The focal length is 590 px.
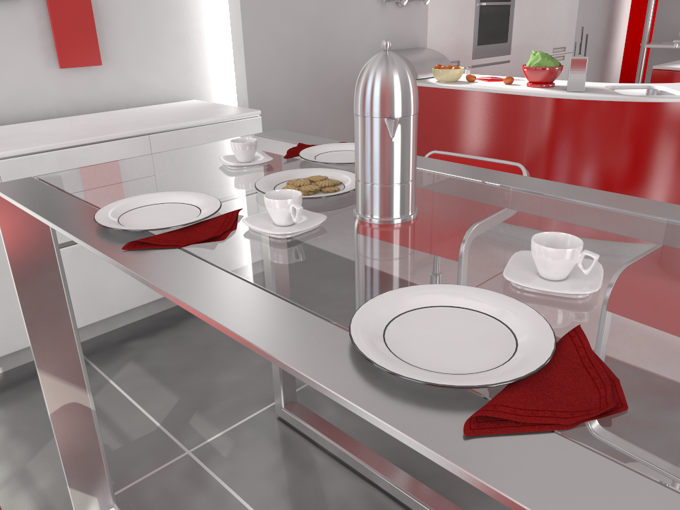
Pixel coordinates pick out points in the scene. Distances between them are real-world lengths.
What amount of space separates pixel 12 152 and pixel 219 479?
4.59ft

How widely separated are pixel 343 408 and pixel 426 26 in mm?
3173

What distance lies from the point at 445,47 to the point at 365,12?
3.08ft

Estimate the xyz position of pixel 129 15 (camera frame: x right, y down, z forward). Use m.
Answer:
(-1.07, -1.22, 3.00)

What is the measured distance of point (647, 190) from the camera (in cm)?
313

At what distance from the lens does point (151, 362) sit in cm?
244

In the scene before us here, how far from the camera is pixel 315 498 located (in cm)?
174

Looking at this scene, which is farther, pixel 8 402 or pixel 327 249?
pixel 8 402

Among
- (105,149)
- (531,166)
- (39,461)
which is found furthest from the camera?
(531,166)

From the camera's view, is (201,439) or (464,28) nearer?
(201,439)

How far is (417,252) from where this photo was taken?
2.83 feet

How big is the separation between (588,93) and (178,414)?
2.59 metres

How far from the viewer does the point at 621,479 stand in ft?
1.46

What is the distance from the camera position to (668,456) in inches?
18.3

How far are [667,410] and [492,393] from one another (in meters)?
0.15

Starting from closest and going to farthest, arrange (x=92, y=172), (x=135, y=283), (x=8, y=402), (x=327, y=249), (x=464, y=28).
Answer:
(x=327, y=249), (x=92, y=172), (x=8, y=402), (x=135, y=283), (x=464, y=28)

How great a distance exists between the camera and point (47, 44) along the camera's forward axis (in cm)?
277

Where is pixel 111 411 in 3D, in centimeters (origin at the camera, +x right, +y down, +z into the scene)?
(-83, 57, 214)

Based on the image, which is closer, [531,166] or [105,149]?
[105,149]

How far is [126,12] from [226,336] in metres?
1.73

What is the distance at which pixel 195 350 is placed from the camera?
2.51 m

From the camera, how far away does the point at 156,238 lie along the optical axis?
3.03 feet

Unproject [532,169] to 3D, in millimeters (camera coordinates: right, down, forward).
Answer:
(1101, -493, 3373)
